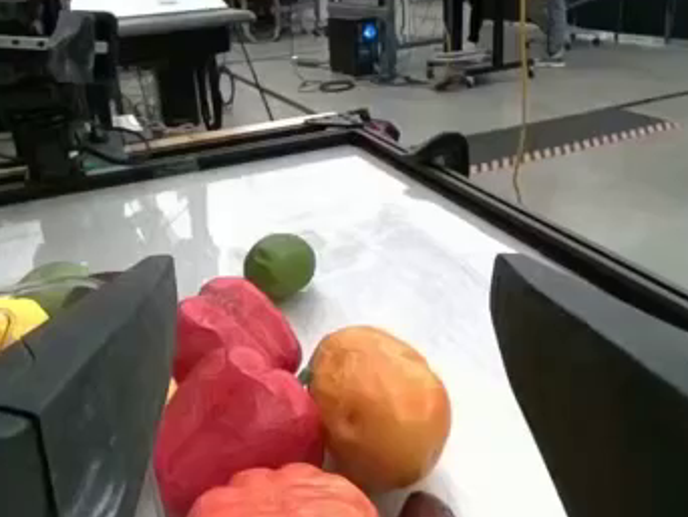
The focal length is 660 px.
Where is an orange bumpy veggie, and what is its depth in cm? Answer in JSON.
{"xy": [294, 499], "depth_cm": 22.7}
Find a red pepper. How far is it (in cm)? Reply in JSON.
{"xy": [228, 318], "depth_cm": 35.6}
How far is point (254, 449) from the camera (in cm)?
26.5
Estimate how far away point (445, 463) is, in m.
0.323
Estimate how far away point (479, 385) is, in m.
0.379
